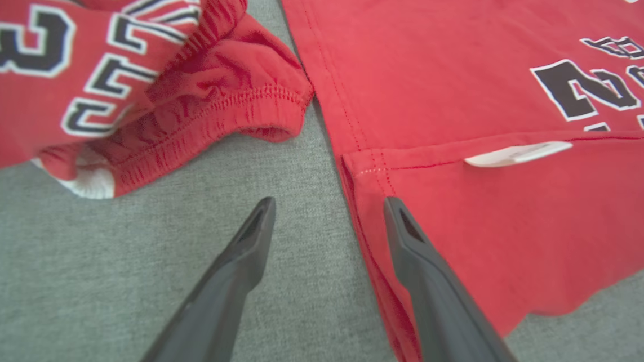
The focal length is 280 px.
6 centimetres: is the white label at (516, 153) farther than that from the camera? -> Yes.
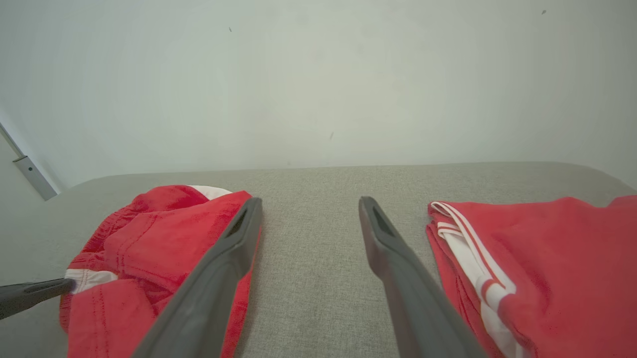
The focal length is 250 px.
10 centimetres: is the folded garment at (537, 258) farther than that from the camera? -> Yes.
